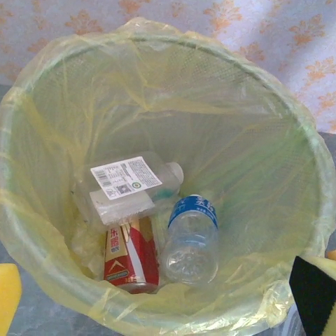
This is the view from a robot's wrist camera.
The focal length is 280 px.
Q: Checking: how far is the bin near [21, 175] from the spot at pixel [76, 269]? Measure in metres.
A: Around 0.081 m
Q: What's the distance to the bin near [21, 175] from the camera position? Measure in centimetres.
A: Around 19.3 cm
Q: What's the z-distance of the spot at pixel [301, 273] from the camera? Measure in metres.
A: Around 0.089 m
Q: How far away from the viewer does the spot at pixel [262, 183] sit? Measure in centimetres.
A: Around 30.4 cm
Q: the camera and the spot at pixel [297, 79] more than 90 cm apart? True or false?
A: False
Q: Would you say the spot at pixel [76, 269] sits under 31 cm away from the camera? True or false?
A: True
